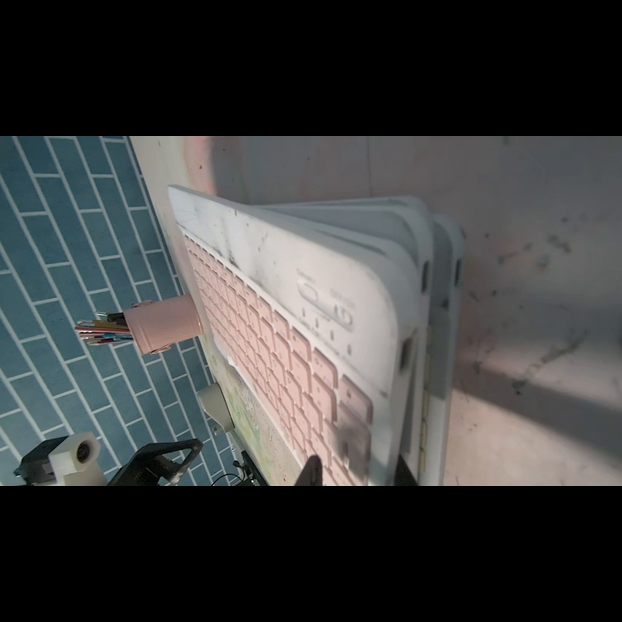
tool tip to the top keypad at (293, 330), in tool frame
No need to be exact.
Move the gripper 23 millimetres left, 39 millimetres up and 27 millimetres forward.
